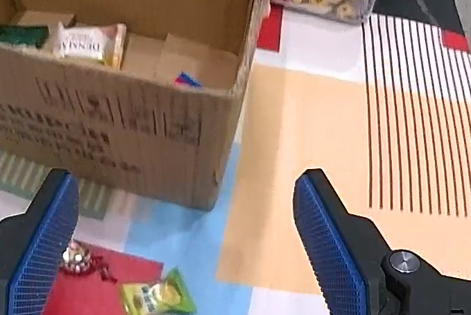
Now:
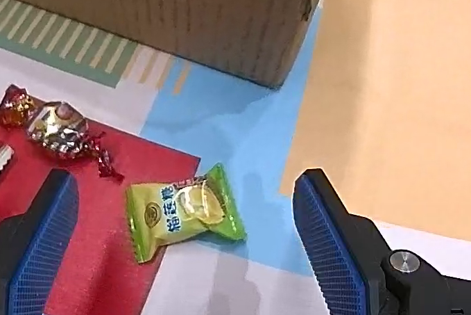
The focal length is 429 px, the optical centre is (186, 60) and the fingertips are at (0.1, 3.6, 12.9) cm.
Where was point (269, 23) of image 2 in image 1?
[198, 167]
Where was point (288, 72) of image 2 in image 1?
[217, 197]
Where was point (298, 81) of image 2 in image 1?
[225, 200]
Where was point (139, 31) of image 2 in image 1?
[111, 177]
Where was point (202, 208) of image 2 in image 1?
[167, 296]
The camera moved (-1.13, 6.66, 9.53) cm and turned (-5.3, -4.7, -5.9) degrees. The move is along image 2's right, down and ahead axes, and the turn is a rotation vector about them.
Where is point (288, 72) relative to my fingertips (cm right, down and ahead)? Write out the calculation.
Same point in image 1: (217, 197)
Lens distortion: too large to triangulate
Estimated depth ~ 19.0 cm
Right of the camera ~ 4.7 cm
Down from the camera ~ 0.6 cm
Offset = (right, down, depth) - fingertips = (4.7, 0.6, 19.0) - (0.1, 3.6, 12.9) = (4.6, -3.0, 6.1) cm
Would the fingertips close on that exact spot? no
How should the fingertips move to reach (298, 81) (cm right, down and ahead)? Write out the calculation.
Same point in image 1: (225, 200)
Lens distortion: too large to triangulate
Estimated depth ~ 20.1 cm
Right of the camera ~ 5.4 cm
Down from the camera ~ 1.0 cm
Offset = (right, down, depth) - fingertips = (5.4, 1.0, 20.1) - (0.1, 3.6, 12.9) = (5.3, -2.6, 7.2) cm
Would the fingertips close on that exact spot? no
